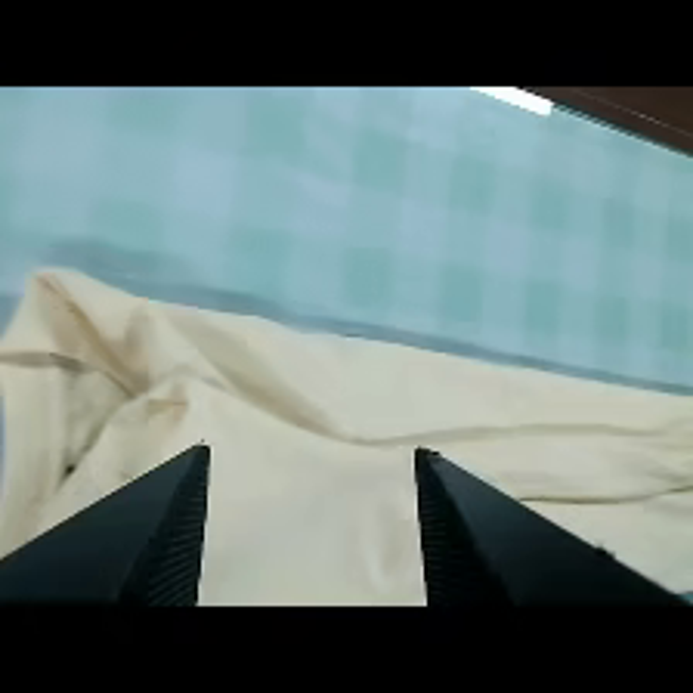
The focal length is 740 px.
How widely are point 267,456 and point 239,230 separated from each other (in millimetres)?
132

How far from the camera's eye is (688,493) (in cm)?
61.1

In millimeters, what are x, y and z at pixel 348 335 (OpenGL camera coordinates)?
(16, 14, -462)

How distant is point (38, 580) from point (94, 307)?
329 millimetres

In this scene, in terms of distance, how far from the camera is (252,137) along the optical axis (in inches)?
17.00

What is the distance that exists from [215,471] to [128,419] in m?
0.057

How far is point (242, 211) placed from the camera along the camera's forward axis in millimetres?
427

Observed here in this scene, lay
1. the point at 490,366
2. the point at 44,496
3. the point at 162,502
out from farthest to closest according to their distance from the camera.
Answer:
1. the point at 490,366
2. the point at 44,496
3. the point at 162,502

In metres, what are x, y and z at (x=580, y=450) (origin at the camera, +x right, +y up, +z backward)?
(0.193, -0.069, -0.557)

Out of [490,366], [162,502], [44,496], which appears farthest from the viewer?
[490,366]

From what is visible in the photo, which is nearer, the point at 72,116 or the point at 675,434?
the point at 72,116

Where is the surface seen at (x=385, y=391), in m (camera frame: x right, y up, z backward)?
(0.040, -0.021, -0.475)

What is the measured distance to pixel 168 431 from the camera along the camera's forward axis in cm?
40.5

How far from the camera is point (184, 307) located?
1.351ft

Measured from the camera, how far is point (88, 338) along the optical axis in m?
0.385

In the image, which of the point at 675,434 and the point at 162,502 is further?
the point at 675,434

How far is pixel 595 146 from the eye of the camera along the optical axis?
22.41 inches

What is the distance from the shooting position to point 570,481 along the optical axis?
21.69 inches

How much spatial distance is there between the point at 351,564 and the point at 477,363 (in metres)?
0.162

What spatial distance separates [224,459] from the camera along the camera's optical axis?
1.379 feet

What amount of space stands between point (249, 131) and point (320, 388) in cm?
15.7

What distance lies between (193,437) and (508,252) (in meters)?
0.259

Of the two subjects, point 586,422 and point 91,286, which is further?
point 586,422
